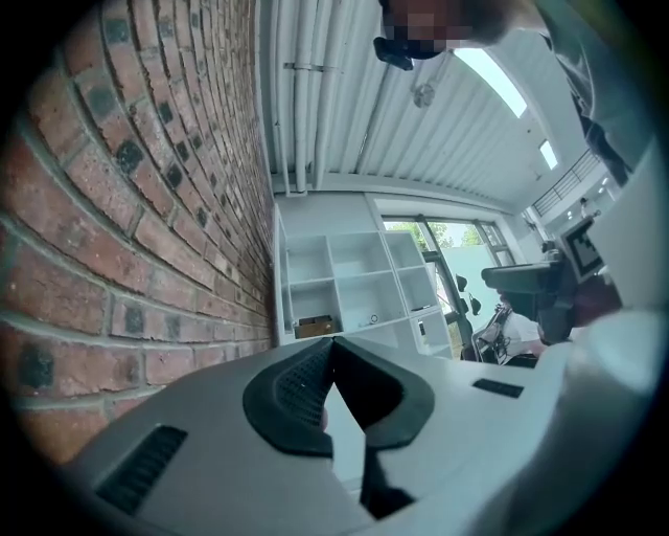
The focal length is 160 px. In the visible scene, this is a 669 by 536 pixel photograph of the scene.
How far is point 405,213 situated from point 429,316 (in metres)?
1.607

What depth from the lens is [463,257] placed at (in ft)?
7.068

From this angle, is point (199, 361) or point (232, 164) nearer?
point (199, 361)

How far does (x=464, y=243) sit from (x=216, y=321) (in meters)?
3.309

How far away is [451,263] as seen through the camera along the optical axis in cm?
202.9

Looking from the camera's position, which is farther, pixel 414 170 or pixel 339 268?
pixel 414 170

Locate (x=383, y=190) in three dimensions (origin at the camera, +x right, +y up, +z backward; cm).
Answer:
(59.9, 90.9, -177.8)

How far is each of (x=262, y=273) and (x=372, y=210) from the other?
1345 millimetres

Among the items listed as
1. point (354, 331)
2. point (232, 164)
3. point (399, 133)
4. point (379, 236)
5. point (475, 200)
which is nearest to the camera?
point (232, 164)

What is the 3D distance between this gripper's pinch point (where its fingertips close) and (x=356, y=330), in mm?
809

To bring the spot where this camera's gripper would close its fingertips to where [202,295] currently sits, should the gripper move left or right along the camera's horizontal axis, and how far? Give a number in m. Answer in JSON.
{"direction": "left", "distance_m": 0.285}

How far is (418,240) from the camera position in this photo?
2072mm

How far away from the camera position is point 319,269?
116.5 cm

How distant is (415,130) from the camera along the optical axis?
1234mm

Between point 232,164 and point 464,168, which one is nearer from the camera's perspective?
point 232,164

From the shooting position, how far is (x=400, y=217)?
85.04 inches

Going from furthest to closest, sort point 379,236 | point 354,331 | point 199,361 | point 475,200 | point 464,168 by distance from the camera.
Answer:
point 475,200
point 464,168
point 379,236
point 354,331
point 199,361

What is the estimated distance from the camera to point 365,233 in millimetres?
1118

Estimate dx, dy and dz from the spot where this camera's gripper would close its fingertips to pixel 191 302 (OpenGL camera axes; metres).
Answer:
(-0.276, -0.018, -0.125)

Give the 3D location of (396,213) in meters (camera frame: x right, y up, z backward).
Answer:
(0.889, 0.730, -2.096)

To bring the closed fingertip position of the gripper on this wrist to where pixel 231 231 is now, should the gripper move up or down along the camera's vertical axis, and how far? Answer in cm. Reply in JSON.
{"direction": "up", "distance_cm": 15.9}

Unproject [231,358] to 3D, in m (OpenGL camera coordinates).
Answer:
(-0.274, -0.253, -0.343)

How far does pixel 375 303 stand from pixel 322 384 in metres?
1.128

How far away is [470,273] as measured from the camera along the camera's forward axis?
2.051m

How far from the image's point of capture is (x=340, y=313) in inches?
33.89

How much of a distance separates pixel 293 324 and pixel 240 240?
1.577 feet

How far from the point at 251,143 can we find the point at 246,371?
38.17 inches
